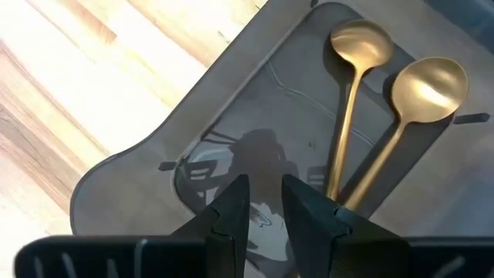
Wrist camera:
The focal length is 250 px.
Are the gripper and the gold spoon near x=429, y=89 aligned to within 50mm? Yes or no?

no

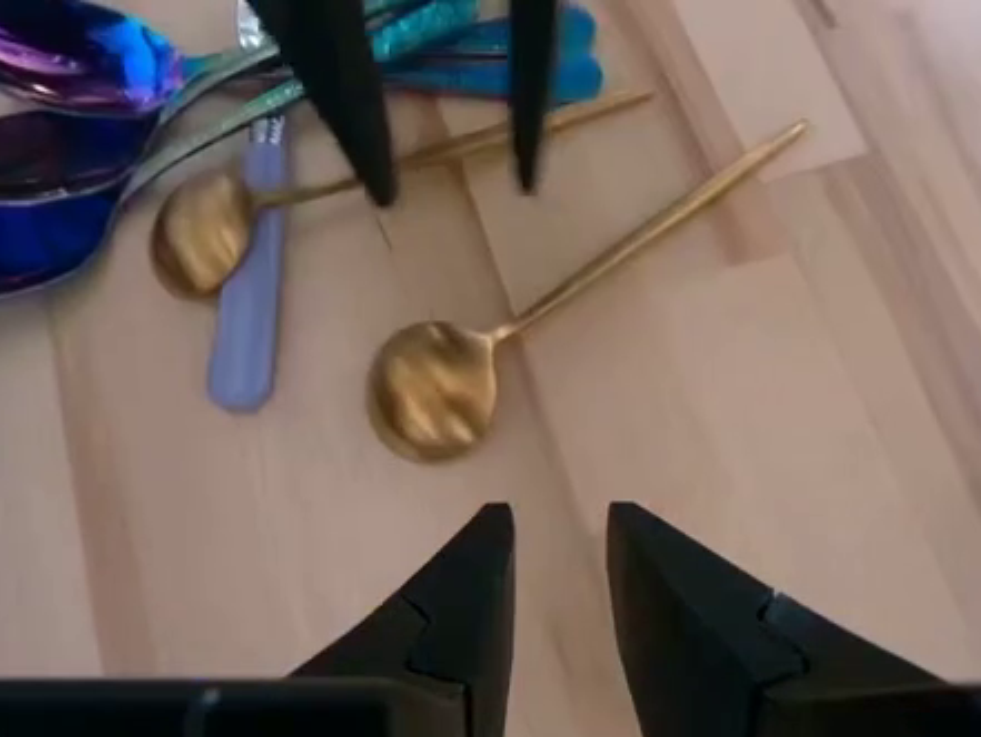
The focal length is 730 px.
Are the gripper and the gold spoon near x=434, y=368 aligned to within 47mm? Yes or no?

yes

